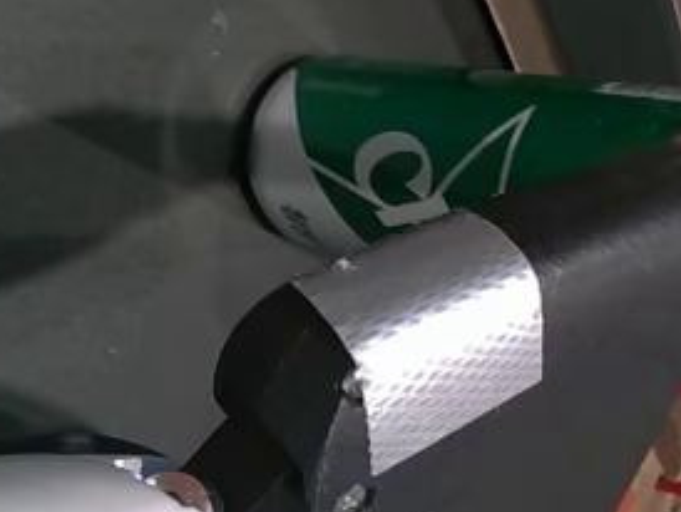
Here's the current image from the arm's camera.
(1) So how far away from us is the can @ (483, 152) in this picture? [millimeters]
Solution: 206 mm from the camera.
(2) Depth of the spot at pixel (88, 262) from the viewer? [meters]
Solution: The camera is 0.23 m from the spot at pixel (88, 262).
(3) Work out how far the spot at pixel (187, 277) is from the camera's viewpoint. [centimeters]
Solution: The camera is 26 cm from the spot at pixel (187, 277).
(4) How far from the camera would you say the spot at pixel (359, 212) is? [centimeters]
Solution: 23 cm or so.
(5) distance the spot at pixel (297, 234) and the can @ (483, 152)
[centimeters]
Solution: Roughly 7 cm.
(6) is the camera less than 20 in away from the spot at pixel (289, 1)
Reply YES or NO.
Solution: YES.
